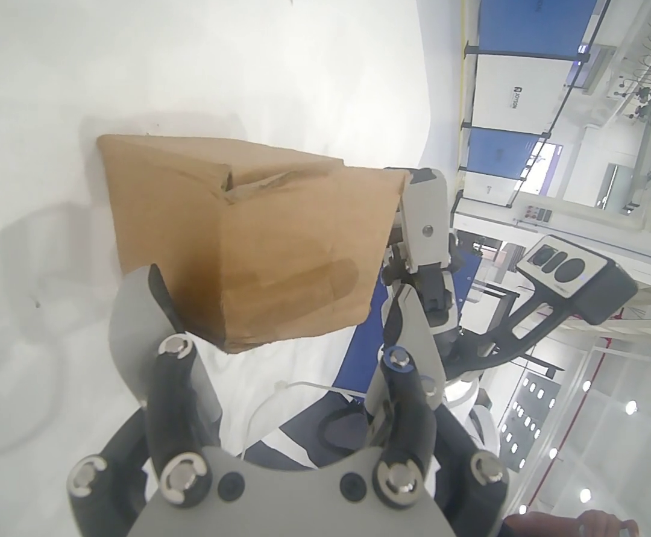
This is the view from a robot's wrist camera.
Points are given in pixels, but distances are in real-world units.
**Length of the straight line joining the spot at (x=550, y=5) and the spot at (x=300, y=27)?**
Close to 360.3 centimetres.

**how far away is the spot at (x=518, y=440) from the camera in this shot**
About 561.1 centimetres.

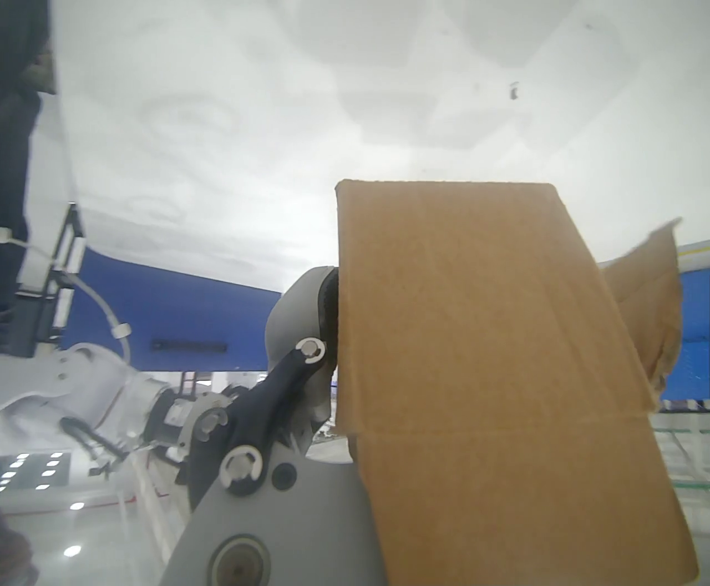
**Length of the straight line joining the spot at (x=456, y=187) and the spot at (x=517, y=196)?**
Close to 2.3 centimetres.

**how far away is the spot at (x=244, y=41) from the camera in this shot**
About 12.2 centimetres.

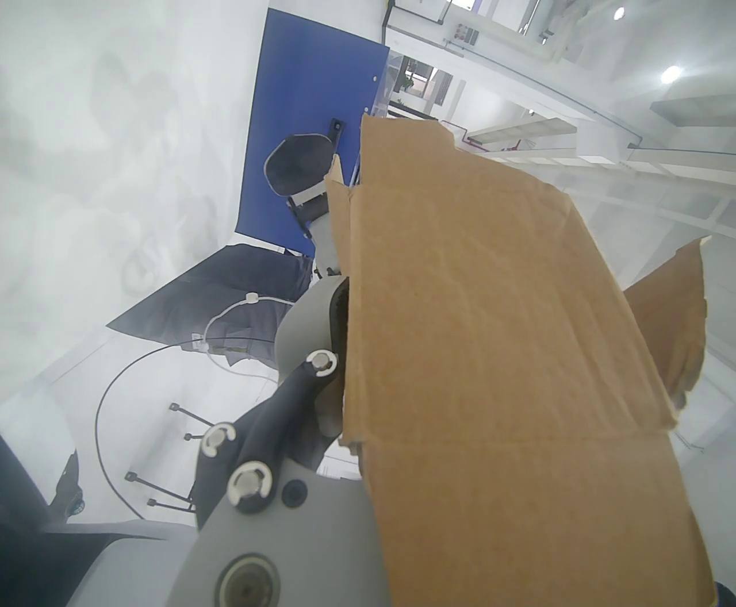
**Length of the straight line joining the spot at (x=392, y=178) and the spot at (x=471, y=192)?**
Close to 3.0 centimetres.

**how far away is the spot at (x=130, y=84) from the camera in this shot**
About 20.8 centimetres.

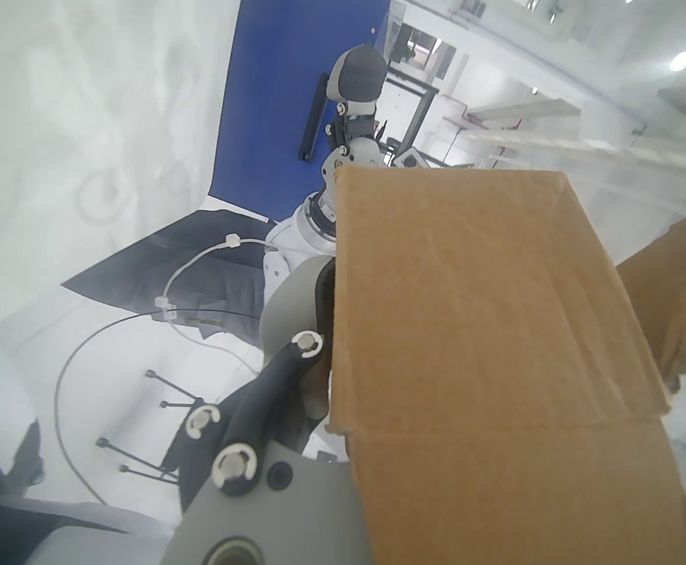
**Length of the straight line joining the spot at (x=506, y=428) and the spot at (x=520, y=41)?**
Close to 669.8 centimetres.

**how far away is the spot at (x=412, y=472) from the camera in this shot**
About 5.7 centimetres.

